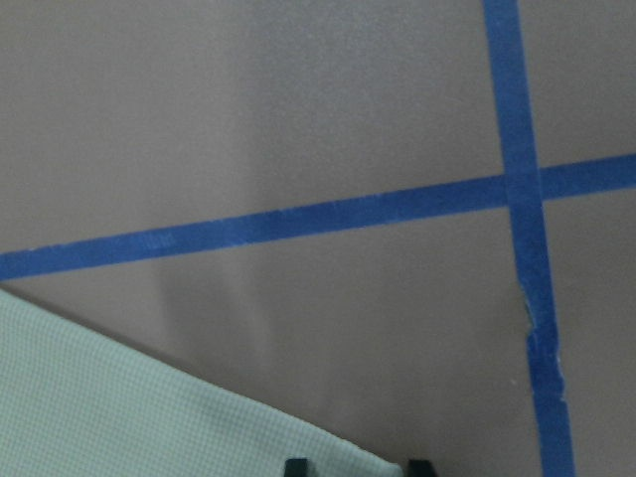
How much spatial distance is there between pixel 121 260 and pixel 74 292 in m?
0.023

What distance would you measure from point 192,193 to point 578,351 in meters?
0.136

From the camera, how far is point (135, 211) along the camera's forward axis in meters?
0.161

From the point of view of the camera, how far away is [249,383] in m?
0.160

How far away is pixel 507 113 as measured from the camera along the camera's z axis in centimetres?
14.2

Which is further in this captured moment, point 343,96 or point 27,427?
point 27,427

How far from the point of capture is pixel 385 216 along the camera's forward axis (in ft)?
0.490

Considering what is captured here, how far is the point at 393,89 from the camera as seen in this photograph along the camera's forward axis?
0.480 feet

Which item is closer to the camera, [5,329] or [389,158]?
[389,158]

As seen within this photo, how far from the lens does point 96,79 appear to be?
160 mm

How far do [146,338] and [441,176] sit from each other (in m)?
0.116

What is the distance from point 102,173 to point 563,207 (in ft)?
0.504

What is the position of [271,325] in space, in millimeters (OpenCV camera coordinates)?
(-16, 30, 157)

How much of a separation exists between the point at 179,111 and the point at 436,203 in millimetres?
91

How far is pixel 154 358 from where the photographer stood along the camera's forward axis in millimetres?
164

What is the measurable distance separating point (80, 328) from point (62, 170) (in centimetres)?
5.7

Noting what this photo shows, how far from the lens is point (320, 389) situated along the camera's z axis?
156 millimetres

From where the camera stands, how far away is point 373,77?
14.7cm

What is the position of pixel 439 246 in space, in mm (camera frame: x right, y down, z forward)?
(39, 3, 148)

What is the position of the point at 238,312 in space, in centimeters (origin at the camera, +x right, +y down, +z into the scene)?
(-2.8, 2.6, 15.9)

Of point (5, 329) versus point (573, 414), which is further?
point (5, 329)
